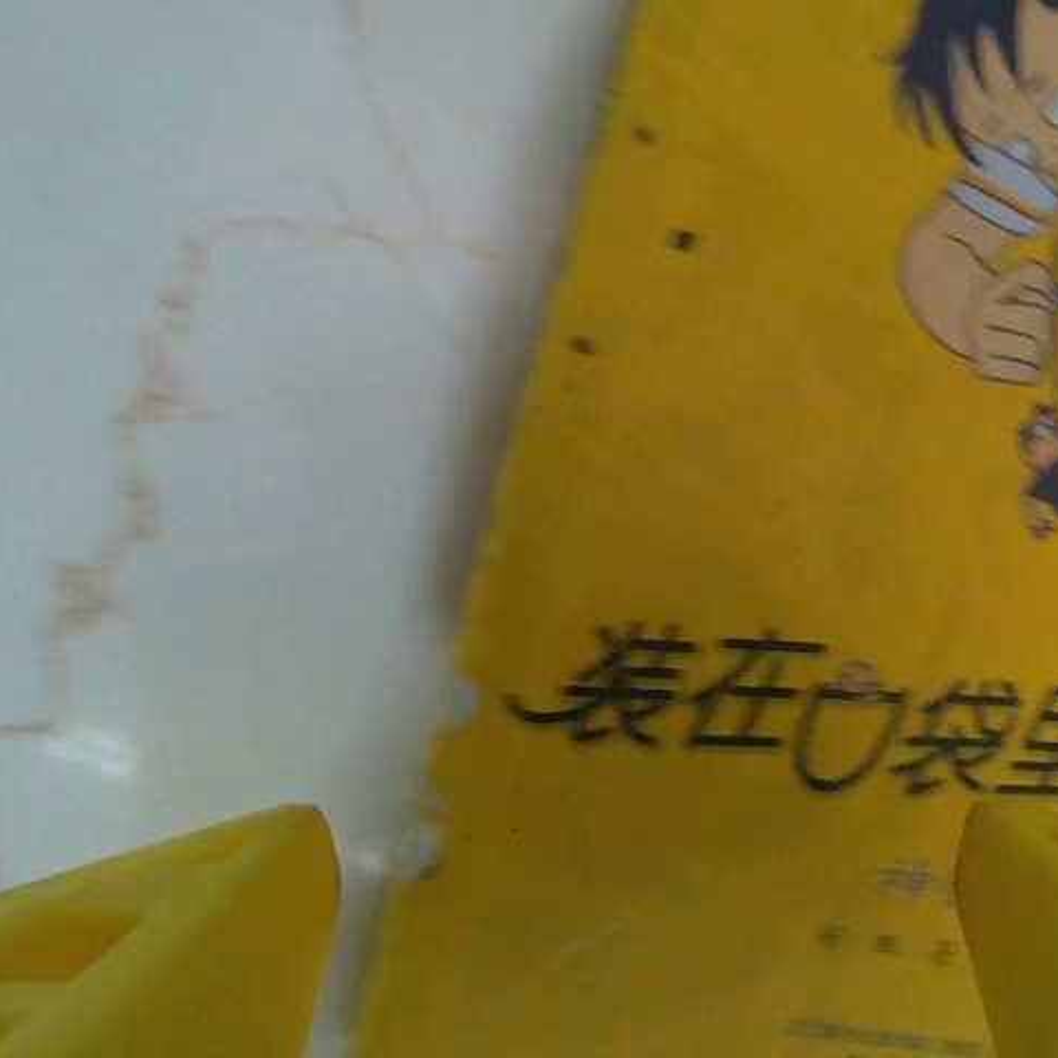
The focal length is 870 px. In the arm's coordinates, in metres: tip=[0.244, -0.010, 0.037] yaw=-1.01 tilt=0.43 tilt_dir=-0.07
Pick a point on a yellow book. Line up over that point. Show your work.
Yellow book: pixel (810, 444)
Where the gripper would land: (624, 803)
Offset right in the picture ≈ 0.022 m
Offset up in the picture ≈ 0.043 m
Picture right, in the arm's axes = (cos(yaw), sin(yaw)) = (cos(-1.01), sin(-1.01)) = (0.532, -0.847)
Picture up, in the arm's axes = (-sin(yaw), cos(yaw)) = (0.847, 0.532)
Move = offset right × picture right + offset up × picture up = 0.022 × (0.532, -0.847) + 0.043 × (0.847, 0.532) = (0.048, 0.004) m
Target = tip + move = (0.244, -0.010) + (0.048, 0.004) = (0.292, -0.006) m
Distance to move = √(0.048² + 0.004²) = 0.048 m
Lined up before moving (within 0.02 m)? 0.048 ≥ 0.02, so no
